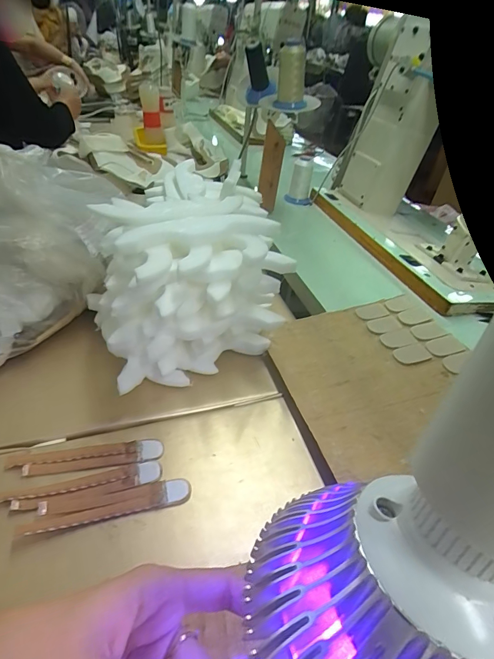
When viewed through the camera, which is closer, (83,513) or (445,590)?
(445,590)

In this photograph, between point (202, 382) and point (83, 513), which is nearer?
point (83, 513)

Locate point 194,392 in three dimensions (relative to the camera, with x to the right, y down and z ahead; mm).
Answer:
(-70, 83, 498)

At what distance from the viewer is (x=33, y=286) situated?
0.490 metres

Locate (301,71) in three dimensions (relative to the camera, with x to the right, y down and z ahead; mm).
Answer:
(100, -473, 691)

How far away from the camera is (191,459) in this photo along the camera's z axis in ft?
1.361

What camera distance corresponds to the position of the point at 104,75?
1494mm

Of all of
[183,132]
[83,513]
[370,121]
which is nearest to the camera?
[83,513]

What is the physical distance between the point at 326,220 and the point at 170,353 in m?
0.657

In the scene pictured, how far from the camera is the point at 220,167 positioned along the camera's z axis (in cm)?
103.3

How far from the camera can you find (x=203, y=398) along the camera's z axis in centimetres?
49.1

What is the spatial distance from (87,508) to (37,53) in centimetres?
169.7

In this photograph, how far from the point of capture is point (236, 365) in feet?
1.749

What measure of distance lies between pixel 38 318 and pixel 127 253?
0.559ft

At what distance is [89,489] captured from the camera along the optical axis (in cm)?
37.8

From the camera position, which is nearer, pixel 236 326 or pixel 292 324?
pixel 236 326

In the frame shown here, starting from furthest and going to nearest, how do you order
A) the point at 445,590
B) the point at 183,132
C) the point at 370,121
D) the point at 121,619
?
the point at 183,132
the point at 370,121
the point at 121,619
the point at 445,590

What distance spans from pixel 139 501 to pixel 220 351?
0.223 meters

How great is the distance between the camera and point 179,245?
0.454 metres

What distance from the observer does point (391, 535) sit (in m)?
0.095

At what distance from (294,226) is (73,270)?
2.081ft

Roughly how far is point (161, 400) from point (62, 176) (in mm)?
318

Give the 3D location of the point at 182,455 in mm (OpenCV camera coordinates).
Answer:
(-71, 140, 418)
